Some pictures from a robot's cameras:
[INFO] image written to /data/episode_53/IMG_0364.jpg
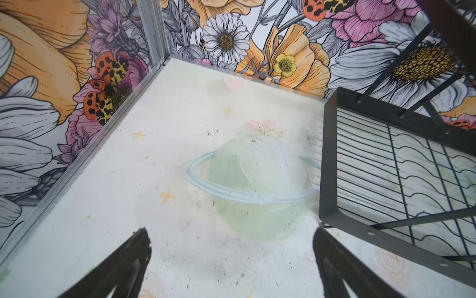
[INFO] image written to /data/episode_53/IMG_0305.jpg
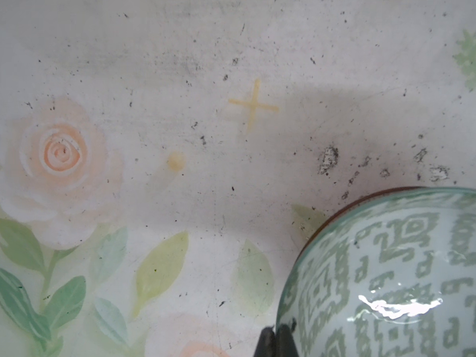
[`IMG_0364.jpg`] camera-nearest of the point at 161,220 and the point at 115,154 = point at 161,220
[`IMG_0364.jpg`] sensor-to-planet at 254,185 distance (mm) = 308
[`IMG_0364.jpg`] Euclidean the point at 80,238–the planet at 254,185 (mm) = 272
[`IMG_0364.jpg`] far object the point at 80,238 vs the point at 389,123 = point at 389,123
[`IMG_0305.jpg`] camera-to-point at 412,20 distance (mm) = 158
